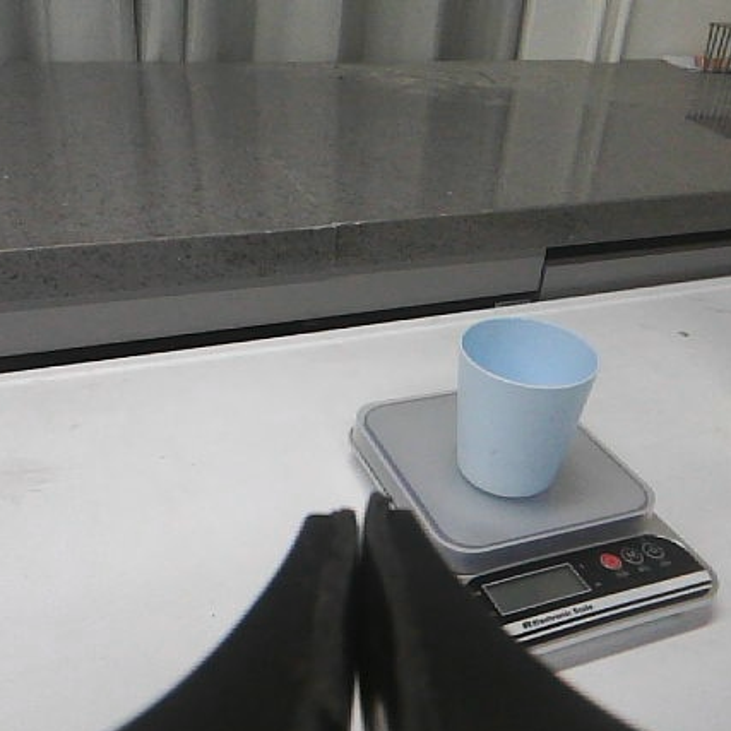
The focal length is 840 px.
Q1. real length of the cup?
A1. 101 mm

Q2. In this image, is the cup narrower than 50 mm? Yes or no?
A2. No

